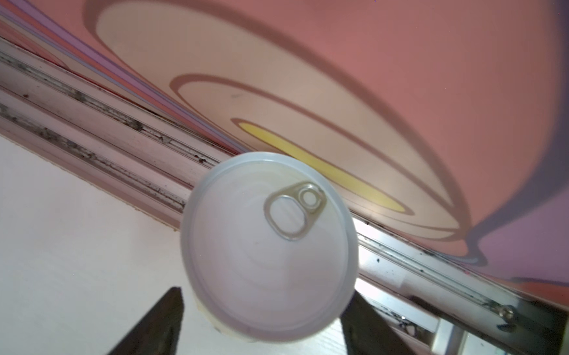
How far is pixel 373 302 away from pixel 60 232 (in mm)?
217

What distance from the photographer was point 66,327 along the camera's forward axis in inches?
4.88

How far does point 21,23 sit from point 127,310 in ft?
0.539

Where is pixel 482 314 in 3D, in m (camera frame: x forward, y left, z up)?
(0.191, -0.153, -0.100)

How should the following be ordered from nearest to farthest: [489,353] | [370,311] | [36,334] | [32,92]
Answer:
1. [370,311]
2. [36,334]
3. [489,353]
4. [32,92]

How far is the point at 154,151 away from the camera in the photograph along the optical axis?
186mm

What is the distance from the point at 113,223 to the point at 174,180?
0.047 metres

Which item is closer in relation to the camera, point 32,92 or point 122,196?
point 122,196

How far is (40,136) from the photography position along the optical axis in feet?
0.513

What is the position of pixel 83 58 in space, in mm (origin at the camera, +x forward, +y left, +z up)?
(114, 117, 66)

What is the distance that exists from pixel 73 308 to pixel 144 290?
4.6 centimetres

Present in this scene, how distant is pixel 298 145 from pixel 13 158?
20.0 centimetres

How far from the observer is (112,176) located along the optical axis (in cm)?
14.9

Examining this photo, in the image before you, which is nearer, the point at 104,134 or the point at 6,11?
the point at 6,11

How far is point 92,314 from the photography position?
0.126 metres

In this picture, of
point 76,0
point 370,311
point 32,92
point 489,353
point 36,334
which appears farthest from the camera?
point 32,92

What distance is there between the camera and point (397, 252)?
0.631ft

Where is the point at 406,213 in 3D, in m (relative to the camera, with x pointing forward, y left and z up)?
(0.115, -0.059, -0.016)

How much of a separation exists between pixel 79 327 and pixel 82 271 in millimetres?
32

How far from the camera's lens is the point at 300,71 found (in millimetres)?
45

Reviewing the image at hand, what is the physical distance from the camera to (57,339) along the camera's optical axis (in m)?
0.123

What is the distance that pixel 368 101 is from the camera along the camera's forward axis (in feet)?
0.148

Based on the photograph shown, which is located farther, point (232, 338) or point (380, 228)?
point (380, 228)
